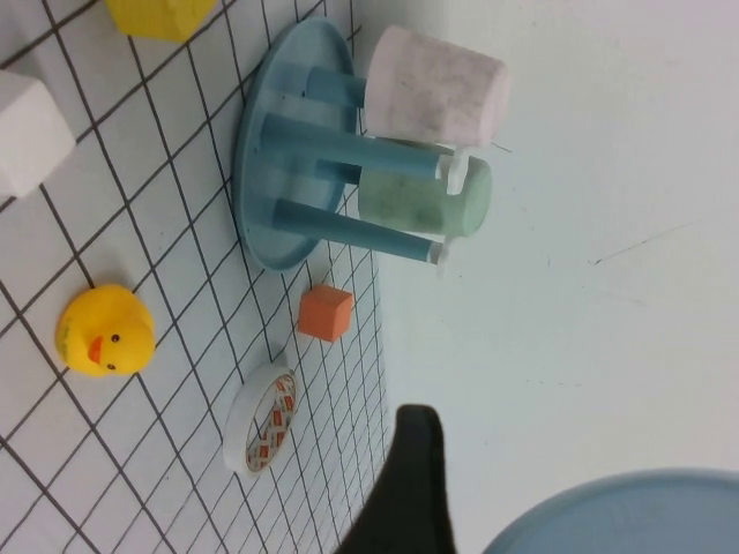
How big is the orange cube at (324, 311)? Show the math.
Physical size ≈ 4.8 cm
Edges: (317, 338), (332, 287)
Size in pixels = √((332 - 317)² + (338 - 287)²) = 53 px
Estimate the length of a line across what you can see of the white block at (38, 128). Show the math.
Physical size ≈ 4.0 cm
Edges: (38, 80), (38, 186)
Size in pixels = 186 - 80 = 106 px
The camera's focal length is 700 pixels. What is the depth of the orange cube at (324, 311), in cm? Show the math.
Distance = focal length · physical size / size in pixels = 700 · 4.8 / 53 = 63.4 cm
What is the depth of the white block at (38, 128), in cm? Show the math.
Distance = focal length · physical size / size in pixels = 700 · 4.0 / 106 = 26.4 cm
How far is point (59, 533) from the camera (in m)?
0.387
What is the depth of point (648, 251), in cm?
65.8
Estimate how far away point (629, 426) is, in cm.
84.9
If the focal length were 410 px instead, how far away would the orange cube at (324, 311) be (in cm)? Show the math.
Distance = focal length · physical size / size in pixels = 410 · 4.8 / 53 = 37.1 cm
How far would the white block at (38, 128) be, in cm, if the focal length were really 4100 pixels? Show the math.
Distance = focal length · physical size / size in pixels = 4100 · 4.0 / 106 = 154.7 cm
